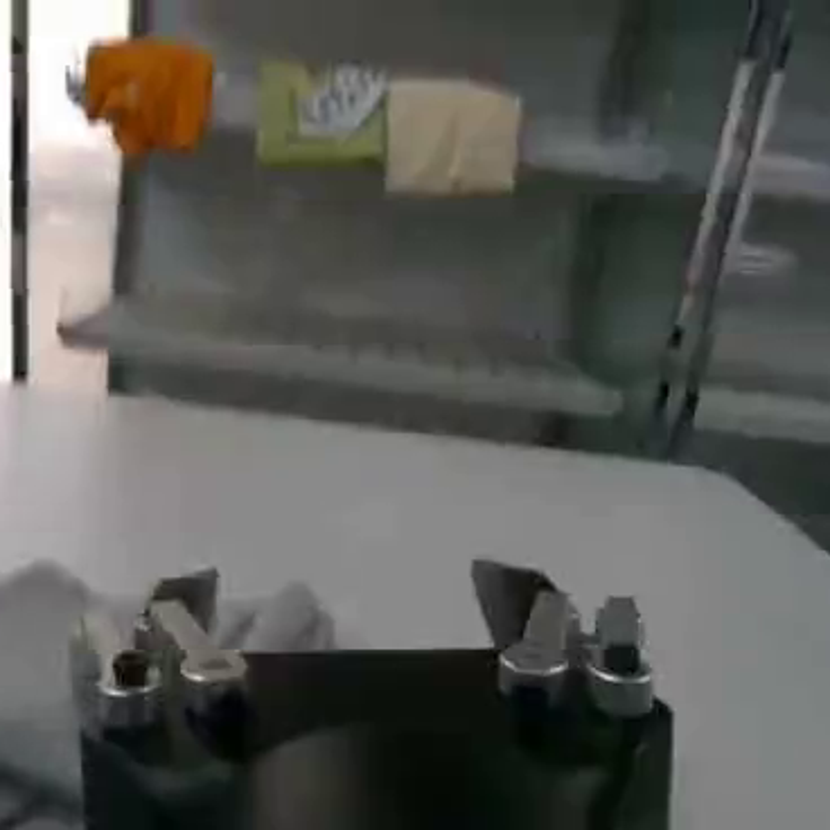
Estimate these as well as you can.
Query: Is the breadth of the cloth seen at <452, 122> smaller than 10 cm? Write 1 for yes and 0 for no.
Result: 0
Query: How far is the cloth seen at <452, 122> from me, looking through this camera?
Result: 1.078 m.
